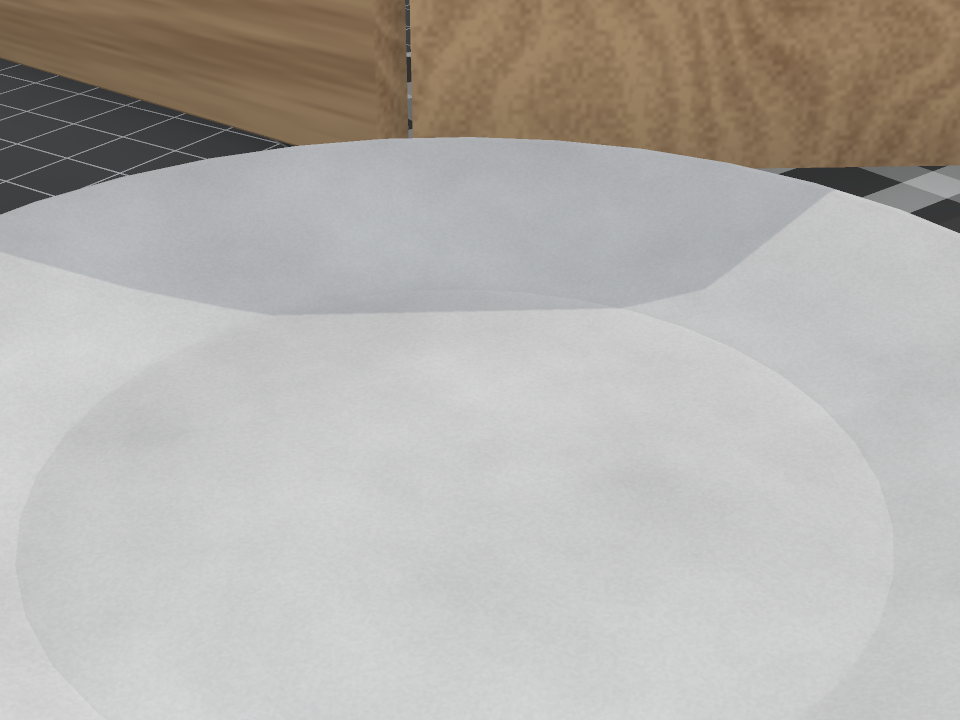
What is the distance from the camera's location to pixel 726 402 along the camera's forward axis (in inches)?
9.75

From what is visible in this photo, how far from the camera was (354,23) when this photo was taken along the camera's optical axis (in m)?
0.34

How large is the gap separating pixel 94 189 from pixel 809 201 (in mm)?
171

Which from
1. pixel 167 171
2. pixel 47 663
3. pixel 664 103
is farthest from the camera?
pixel 664 103

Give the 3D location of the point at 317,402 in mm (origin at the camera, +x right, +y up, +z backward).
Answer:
(-32, -8, -247)

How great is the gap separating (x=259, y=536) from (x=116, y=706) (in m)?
0.04

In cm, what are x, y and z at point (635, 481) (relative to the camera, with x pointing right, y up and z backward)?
(2.8, -2.2, -22.4)

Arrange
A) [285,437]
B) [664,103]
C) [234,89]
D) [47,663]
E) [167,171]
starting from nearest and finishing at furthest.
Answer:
[47,663] < [285,437] < [167,171] < [664,103] < [234,89]

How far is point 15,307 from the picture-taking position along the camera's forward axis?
0.857 ft

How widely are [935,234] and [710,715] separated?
0.481 feet

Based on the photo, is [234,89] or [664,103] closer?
[664,103]

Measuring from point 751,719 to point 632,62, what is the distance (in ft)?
0.73

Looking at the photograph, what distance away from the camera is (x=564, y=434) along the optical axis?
0.24 metres

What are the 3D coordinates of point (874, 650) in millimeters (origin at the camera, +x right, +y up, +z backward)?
(59, -43, -186)

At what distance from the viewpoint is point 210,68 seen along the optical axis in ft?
1.27

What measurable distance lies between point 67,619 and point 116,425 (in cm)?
5.5

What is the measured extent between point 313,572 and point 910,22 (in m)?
0.25

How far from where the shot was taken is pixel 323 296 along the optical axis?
0.29 metres

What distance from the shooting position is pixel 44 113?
41.3 centimetres

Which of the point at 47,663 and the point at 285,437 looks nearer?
the point at 47,663

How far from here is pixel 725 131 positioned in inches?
14.35

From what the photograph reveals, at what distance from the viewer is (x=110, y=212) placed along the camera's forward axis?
0.29 meters
